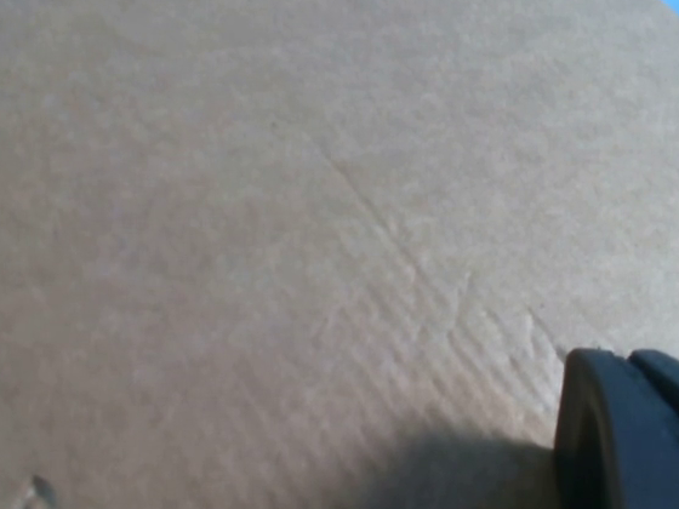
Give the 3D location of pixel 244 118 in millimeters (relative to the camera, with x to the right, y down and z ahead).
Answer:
(-17, -25, 135)

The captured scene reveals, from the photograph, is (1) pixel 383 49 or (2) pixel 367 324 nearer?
(2) pixel 367 324

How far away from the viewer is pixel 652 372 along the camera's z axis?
10.8 cm

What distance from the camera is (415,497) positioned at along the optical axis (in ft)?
0.332

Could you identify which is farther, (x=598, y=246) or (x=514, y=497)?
(x=598, y=246)

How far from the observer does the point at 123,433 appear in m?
0.091

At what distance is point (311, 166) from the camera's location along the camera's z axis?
0.134 meters

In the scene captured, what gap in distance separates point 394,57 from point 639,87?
7.4 cm

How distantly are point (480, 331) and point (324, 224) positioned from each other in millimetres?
32

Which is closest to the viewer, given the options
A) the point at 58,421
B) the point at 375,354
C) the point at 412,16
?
the point at 58,421

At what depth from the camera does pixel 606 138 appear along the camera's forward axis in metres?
0.176

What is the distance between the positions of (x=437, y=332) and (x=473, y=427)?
1.7 centimetres

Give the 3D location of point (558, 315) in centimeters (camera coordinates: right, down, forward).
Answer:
(4.0, 1.1, 13.4)

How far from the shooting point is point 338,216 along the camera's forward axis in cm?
12.9

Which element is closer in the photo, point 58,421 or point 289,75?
point 58,421

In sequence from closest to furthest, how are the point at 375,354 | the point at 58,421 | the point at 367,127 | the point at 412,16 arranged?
the point at 58,421
the point at 375,354
the point at 367,127
the point at 412,16

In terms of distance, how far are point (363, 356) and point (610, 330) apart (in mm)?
53

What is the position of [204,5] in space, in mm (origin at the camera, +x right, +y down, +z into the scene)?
(-28, -51, 151)

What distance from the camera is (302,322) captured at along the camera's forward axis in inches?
4.39

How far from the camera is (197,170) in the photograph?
0.401 ft

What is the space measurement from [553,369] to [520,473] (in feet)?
0.074

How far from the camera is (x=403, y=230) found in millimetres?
132

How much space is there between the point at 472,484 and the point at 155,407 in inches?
1.82
